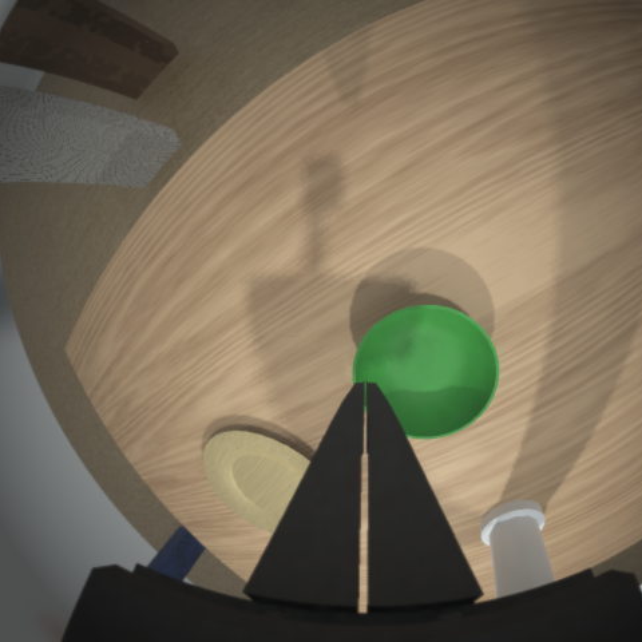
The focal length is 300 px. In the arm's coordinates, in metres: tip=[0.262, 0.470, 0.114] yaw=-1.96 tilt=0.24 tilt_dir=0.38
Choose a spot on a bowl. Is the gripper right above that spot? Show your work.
Bowl: pixel (430, 368)
Spot straight below the gripper: (388, 325)
Offset right in the image ~ 0.040 m
Offset up in the image ~ -0.044 m
Image right, in the arm's axes = (cos(yaw), sin(yaw)) = (cos(-1.96), sin(-1.96)) = (-0.379, -0.925)
Image up, in the arm's axes = (-sin(yaw), cos(yaw)) = (0.925, -0.379)
Move = offset right * image right + offset up * image up = 0.040 * (-0.379, -0.925) + (-0.044) * (0.925, -0.379) = (-0.056, -0.020) m
New position = tip + move = (0.262, 0.470) + (-0.056, -0.020) = (0.206, 0.450) m
Length of the move = sqrt((-0.056)**2 + (-0.020)**2) = 0.059 m
Lined up (within 0.02 m)? 0.059 >= 0.02, so no
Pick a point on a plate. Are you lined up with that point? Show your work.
Plate: pixel (253, 475)
Spot straight below the gripper: (388, 325)
Offset right in the image ~ -0.177 m
Offset up in the image ~ -0.230 m
Image right, in the arm's axes = (cos(yaw), sin(yaw)) = (cos(-1.96), sin(-1.96)) = (-0.379, -0.925)
Image up, in the arm's axes = (-sin(yaw), cos(yaw)) = (0.925, -0.379)
Move = offset right * image right + offset up * image up = -0.177 * (-0.379, -0.925) + (-0.230) * (0.925, -0.379) = (-0.146, 0.251) m
New position = tip + move = (0.262, 0.470) + (-0.146, 0.251) = (0.116, 0.721) m
Length of the move = sqrt((-0.146)**2 + 0.251**2) = 0.290 m
Lined up (within 0.02 m)? 0.290 >= 0.02, so no
